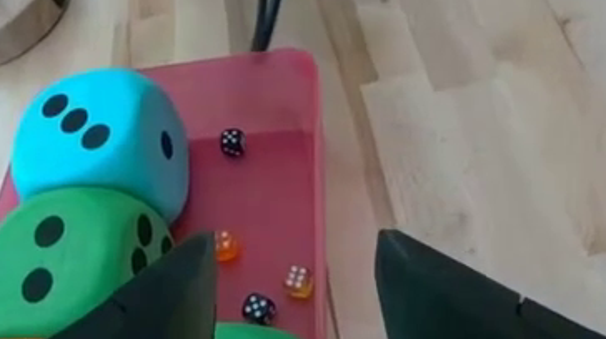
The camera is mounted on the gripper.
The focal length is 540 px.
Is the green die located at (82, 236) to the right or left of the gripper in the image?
left

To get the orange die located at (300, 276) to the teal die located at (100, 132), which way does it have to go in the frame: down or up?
up

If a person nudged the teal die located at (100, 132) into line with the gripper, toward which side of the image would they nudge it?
right

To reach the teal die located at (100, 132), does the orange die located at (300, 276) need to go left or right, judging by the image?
left

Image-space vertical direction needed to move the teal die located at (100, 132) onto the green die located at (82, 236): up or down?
down

